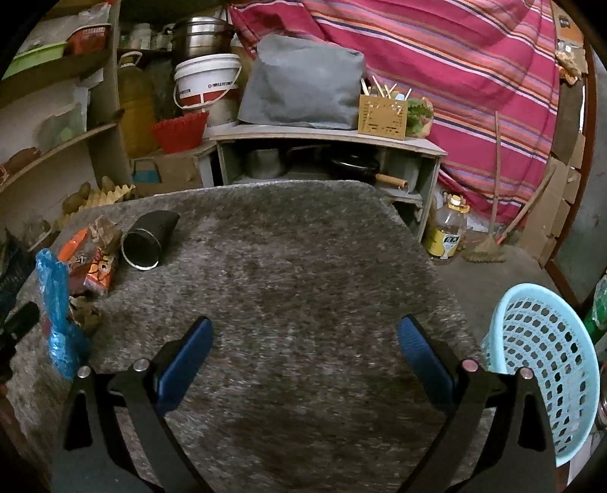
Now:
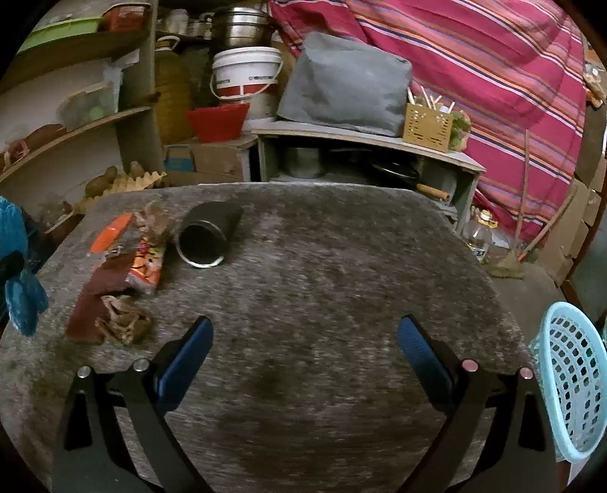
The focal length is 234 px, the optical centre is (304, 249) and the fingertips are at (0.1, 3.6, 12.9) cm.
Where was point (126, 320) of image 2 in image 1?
[81, 315]
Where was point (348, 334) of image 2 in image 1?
[254, 323]
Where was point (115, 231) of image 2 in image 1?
[75, 243]
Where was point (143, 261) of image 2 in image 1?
[97, 267]
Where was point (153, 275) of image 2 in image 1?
[105, 278]
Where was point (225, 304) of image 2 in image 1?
[157, 299]
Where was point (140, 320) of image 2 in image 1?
[92, 314]
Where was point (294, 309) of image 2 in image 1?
[209, 301]
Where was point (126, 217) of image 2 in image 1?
[84, 231]
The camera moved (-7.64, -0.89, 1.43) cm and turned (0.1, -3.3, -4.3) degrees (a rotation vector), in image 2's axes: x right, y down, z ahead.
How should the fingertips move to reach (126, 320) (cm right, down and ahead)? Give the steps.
Same point in image 1: (81, 315)
Lens distortion: too large to triangulate
Depth: about 15.2 cm
Right of the camera: about -15.4 cm
Down from the camera: about 6.2 cm
From the fingertips = (right, down, depth) - fingertips = (-15.4, 6.2, 15.2) - (0.1, 3.6, 12.9) = (-15.5, 2.6, 2.3) cm
Between the fingers? no
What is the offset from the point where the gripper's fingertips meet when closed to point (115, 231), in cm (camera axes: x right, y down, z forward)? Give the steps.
Same point in image 1: (75, 243)
Lens distortion: too large to triangulate
Depth: about 19.7 cm
Right of the camera: about -21.1 cm
Down from the camera: about -2.0 cm
From the fingertips = (right, down, depth) - fingertips = (-21.1, -2.0, 19.7) - (0.1, 3.6, 12.9) = (-21.2, -5.6, 6.8) cm
Between the fingers? no
